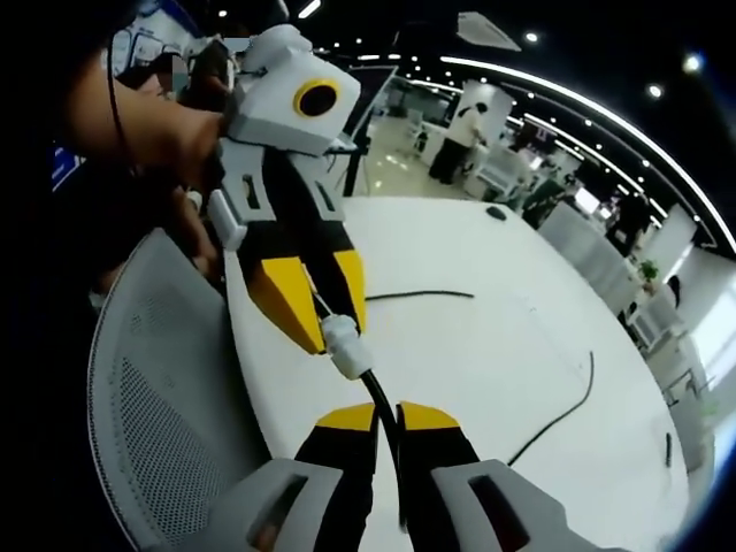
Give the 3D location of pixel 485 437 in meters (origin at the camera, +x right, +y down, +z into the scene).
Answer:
(0.152, 0.217, 0.274)

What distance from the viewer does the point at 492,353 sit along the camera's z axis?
390mm

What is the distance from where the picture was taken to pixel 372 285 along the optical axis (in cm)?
43.3

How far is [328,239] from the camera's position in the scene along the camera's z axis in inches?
5.05

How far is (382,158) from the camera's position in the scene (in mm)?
3552

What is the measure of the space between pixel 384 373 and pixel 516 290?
43.3cm

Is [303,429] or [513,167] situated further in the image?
[513,167]

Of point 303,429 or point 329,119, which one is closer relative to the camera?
point 329,119

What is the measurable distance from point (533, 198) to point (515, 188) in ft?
1.629

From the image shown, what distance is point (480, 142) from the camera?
2882 mm

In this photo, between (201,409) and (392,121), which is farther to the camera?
(392,121)

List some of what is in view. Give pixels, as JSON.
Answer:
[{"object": "black cable", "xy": [376, 392]}]

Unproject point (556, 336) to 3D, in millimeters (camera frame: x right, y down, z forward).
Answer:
(431, 125, 471)

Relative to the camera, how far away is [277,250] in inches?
4.03

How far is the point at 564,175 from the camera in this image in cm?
368.0

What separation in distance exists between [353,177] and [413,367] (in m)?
0.663

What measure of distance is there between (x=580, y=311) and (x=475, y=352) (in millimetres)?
540

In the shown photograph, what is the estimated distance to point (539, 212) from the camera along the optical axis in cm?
207.6
